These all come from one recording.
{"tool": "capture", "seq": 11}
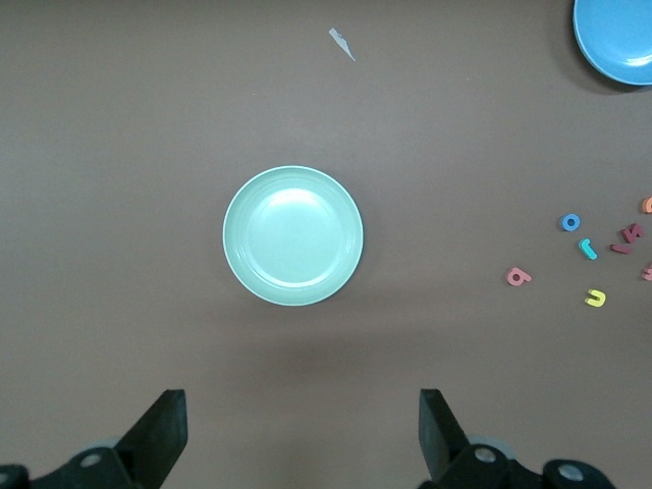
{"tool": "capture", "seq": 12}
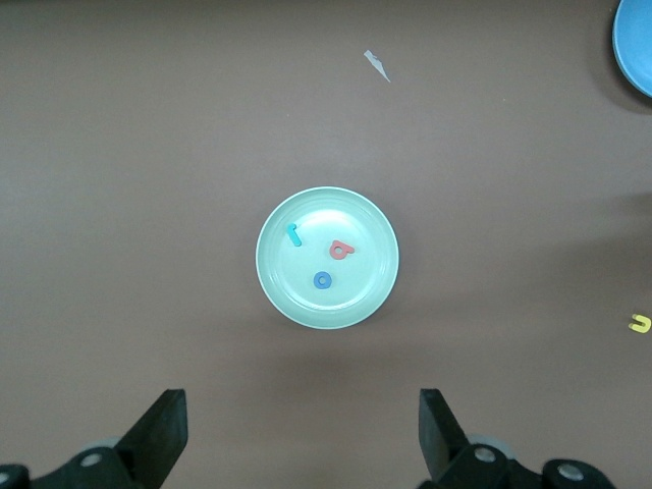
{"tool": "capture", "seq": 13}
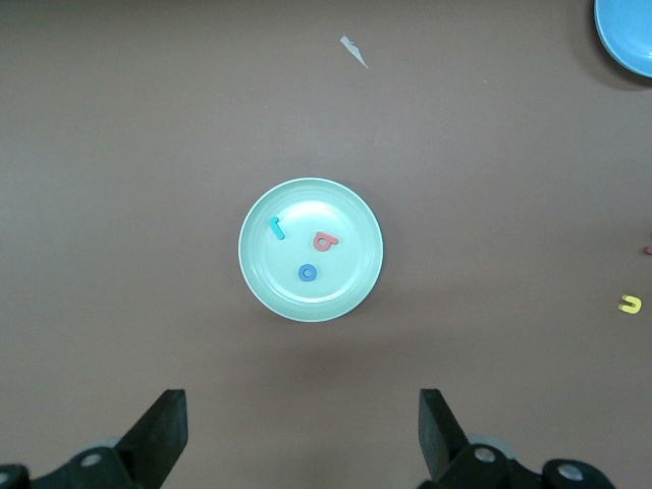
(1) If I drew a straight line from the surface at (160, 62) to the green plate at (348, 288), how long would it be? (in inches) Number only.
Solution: 16.2
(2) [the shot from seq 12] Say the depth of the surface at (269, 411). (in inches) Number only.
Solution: 23.0
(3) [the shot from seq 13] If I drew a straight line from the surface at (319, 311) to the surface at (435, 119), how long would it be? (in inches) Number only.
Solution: 12.2
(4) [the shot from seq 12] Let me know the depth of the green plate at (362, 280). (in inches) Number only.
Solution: 22.1
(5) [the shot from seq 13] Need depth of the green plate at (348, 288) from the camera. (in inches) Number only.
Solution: 21.8
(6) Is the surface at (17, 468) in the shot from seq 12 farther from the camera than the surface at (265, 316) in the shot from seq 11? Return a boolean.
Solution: false
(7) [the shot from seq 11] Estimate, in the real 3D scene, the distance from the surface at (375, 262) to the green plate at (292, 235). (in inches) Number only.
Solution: 5.0
